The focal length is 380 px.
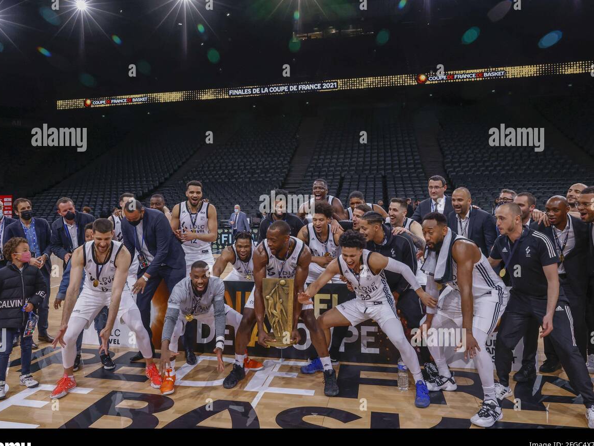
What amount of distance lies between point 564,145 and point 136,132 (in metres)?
22.8

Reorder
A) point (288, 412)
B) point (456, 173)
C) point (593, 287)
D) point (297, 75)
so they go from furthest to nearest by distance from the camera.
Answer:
point (297, 75), point (456, 173), point (593, 287), point (288, 412)

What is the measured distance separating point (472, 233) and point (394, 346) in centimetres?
161

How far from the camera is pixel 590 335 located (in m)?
4.21

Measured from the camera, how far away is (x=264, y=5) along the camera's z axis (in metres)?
17.6

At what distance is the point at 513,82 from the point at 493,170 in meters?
7.07

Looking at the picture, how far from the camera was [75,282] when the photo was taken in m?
3.66

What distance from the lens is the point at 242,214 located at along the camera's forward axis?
12.3 m

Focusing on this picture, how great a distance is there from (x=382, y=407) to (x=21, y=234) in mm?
4892

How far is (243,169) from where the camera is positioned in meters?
18.0

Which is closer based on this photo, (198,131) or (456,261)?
(456,261)

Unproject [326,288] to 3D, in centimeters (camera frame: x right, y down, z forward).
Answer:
(36, 80, 461)

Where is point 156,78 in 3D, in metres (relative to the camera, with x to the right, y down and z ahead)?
(-7.79, -7.98, 20.80)

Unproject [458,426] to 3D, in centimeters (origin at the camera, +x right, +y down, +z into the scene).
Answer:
(132, 167, 310)

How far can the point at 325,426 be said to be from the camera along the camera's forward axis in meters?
3.06

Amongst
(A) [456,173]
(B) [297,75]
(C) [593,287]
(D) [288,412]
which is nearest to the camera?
(D) [288,412]

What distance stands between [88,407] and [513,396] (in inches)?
155

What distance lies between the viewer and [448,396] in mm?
3661

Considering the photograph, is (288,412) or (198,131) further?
(198,131)

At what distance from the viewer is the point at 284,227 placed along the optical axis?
3.83 meters

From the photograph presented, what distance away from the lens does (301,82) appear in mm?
19646

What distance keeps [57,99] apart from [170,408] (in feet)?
73.9

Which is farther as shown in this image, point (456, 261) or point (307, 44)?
point (307, 44)
